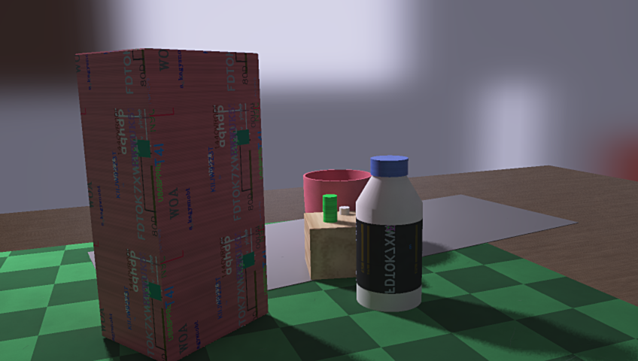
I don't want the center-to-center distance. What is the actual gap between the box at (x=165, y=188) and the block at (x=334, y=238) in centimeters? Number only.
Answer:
7.7
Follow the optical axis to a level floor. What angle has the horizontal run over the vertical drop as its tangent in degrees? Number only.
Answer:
80
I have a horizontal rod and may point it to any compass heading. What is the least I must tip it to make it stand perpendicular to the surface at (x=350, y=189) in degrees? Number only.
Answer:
1
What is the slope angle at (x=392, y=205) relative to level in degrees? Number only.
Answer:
59
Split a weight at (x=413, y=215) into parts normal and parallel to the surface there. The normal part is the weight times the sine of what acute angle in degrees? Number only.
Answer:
0
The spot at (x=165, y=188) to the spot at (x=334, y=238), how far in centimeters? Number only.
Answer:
19.7
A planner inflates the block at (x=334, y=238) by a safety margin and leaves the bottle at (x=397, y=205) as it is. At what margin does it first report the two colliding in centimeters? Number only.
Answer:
2.5
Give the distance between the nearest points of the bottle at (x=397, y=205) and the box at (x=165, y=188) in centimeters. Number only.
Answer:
7.5
